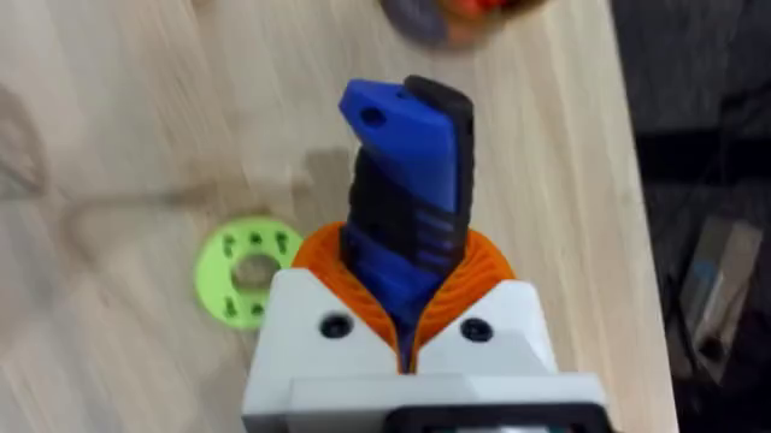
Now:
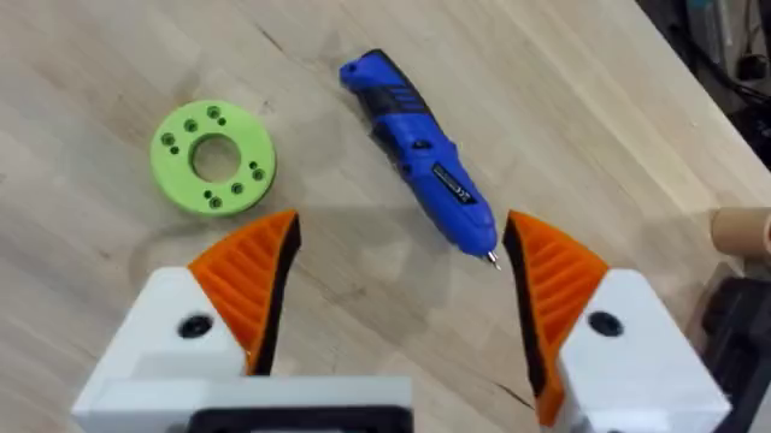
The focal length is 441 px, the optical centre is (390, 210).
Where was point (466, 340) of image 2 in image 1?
out of view
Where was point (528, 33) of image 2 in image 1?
[511, 229]
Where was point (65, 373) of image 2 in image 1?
out of view
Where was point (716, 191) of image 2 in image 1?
[647, 397]
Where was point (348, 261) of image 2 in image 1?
hidden
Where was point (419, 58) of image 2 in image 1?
hidden
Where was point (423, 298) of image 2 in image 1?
out of view
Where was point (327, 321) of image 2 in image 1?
out of view
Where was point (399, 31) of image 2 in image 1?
hidden
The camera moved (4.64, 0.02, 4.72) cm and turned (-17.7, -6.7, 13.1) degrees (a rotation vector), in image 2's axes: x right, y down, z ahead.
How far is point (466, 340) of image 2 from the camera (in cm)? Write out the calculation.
In image 1: out of view, so can't triangulate
Depth ≈ 48.5 cm
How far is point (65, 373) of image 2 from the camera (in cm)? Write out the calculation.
In image 1: out of view, so can't triangulate
Depth ≈ 35.8 cm
